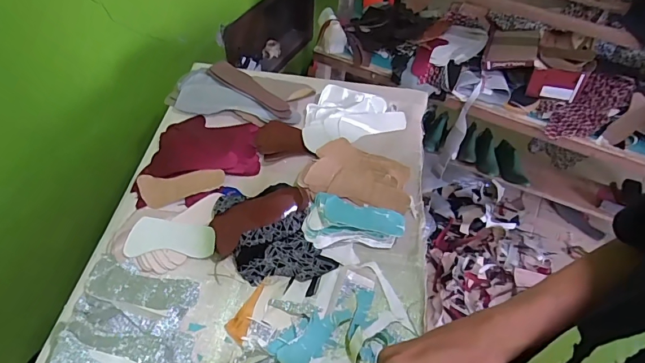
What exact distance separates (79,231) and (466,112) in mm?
1343

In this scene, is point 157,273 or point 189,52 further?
point 189,52

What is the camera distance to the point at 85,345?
0.633 meters

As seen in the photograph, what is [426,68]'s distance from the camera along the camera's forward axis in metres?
1.299

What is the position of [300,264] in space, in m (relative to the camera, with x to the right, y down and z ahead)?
(-0.041, 0.152, 0.762)

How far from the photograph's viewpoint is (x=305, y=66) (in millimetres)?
2024

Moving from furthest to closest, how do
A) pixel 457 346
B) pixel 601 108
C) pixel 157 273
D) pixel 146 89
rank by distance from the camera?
pixel 146 89
pixel 601 108
pixel 157 273
pixel 457 346

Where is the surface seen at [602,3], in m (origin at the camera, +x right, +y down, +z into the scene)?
(0.822, -0.520, 1.223)

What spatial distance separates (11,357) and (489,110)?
166.2 centimetres

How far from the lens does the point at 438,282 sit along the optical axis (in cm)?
160.1

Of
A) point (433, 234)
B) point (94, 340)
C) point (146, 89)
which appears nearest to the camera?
point (94, 340)

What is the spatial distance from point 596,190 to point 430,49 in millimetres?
928

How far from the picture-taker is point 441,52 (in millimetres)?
1297

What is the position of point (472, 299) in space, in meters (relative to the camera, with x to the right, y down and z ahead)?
(0.559, 0.439, 1.556)

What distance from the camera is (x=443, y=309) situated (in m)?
1.535

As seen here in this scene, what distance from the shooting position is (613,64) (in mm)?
1459

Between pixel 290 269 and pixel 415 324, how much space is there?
0.239 metres

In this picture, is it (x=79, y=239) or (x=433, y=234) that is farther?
(x=433, y=234)

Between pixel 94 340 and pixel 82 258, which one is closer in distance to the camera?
pixel 94 340

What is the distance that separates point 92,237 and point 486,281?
4.783 feet

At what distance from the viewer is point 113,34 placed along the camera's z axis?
1212 mm

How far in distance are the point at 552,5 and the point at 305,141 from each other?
944 millimetres

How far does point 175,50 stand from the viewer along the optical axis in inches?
50.79
